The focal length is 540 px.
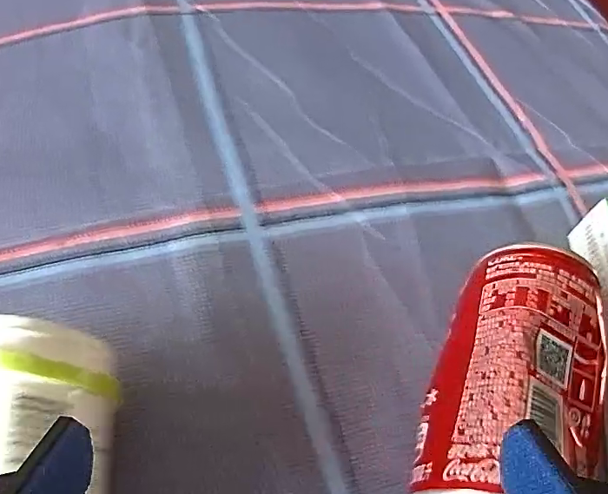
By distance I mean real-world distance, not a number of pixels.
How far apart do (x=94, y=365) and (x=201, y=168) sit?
11.2 centimetres

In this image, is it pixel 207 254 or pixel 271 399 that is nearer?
pixel 271 399

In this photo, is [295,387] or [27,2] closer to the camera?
[295,387]

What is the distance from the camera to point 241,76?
0.258 metres

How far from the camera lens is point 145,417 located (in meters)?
0.165

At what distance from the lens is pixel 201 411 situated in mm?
170

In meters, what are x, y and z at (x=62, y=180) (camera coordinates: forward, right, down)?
(0.208, -0.101, -0.029)

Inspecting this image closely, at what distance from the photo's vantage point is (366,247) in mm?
217

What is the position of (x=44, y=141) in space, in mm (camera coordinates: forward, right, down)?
(217, -116, -49)

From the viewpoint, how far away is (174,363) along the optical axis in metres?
0.177

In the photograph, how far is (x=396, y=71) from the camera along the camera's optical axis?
283 millimetres

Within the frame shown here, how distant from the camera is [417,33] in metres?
0.309

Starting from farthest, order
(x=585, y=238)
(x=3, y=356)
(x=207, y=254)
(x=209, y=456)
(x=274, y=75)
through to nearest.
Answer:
(x=274, y=75)
(x=585, y=238)
(x=207, y=254)
(x=209, y=456)
(x=3, y=356)

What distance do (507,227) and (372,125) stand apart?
8.1 cm

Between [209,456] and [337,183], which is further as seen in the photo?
[337,183]

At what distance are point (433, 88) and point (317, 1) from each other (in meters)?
0.094

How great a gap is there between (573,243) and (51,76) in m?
0.270

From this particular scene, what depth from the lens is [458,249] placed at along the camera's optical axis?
22.6cm

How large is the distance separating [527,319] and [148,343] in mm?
127

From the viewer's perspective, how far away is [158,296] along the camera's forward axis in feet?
0.621

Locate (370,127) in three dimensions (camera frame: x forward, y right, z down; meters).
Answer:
(0.255, 0.032, -0.059)

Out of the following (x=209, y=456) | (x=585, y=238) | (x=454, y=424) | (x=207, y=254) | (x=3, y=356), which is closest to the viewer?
(x=3, y=356)

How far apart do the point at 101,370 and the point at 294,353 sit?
0.243 feet
